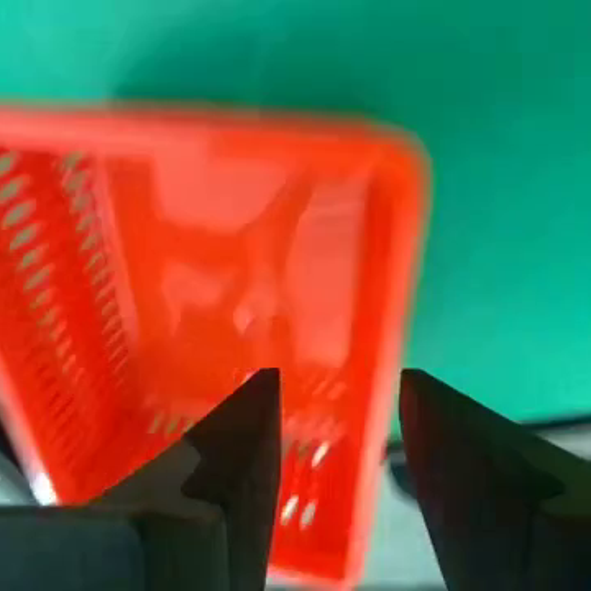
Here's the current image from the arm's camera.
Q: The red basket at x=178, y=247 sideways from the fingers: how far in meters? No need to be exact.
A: It comes to 0.05 m to the left.
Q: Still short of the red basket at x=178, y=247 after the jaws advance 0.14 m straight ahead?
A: No
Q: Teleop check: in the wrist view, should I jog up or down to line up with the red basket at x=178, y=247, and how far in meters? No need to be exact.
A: It's 0.01 m up.
